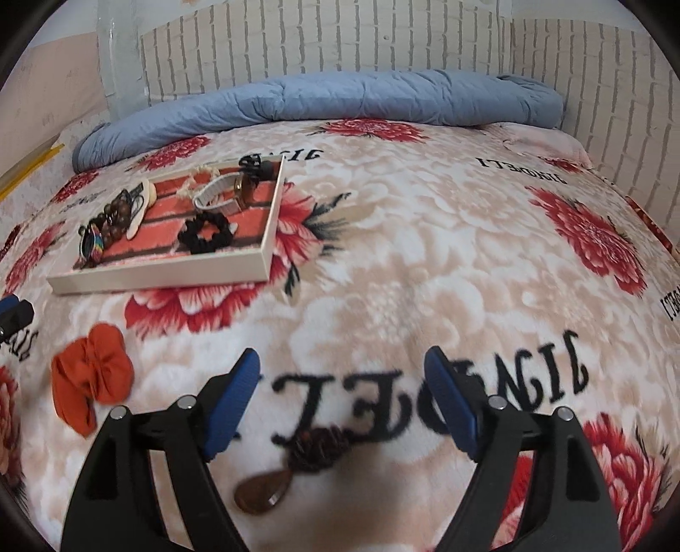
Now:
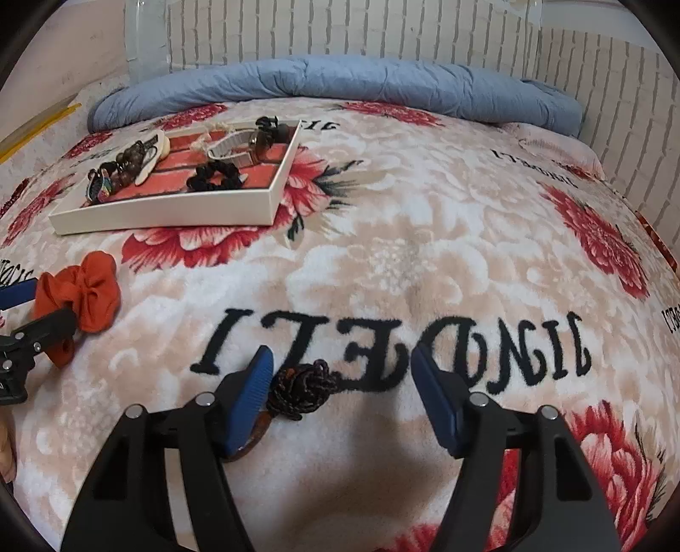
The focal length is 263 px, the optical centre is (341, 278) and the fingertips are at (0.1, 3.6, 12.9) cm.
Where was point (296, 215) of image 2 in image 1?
[290, 265]
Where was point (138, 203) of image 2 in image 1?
[133, 269]
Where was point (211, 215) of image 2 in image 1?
[208, 277]
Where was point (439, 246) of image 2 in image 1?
[434, 285]
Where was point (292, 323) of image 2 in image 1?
[301, 385]
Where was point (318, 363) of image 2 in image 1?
[330, 423]
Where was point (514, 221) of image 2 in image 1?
[507, 240]
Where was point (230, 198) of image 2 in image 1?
[224, 261]
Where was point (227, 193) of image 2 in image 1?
[220, 257]
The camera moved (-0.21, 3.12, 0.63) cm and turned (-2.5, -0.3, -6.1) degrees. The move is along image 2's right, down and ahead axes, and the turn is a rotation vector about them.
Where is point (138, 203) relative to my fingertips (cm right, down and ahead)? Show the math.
Match in image 1: (133, 269)
Lens distortion: too large to triangulate
Depth ≈ 17.9 cm
Right of the camera ≈ -18.5 cm
Down from the camera ≈ -6.9 cm
Offset = (right, down, depth) - fingertips = (-18.5, -6.9, 17.9) - (0.1, 3.6, 12.9) = (-18.6, -10.5, 5.0) cm
Between the fingers? no
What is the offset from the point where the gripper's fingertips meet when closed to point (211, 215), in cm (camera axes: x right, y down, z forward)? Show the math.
Match in image 1: (208, 277)
Lens distortion: too large to triangulate
Depth ≈ 20.1 cm
Right of the camera ≈ -11.1 cm
Down from the camera ≈ -5.4 cm
Offset = (right, down, depth) - fingertips = (-11.1, -5.4, 20.1) - (0.1, 3.6, 12.9) = (-11.2, -9.0, 7.2) cm
Between the fingers? no
